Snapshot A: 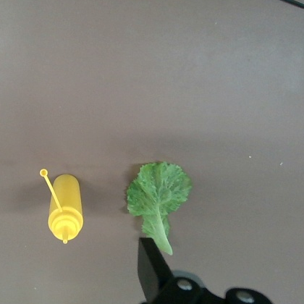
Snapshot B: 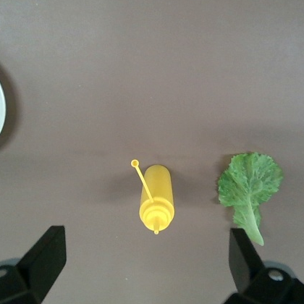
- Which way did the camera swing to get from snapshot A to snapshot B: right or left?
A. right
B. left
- B.
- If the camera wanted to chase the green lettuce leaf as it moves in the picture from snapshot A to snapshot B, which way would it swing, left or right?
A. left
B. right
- B.
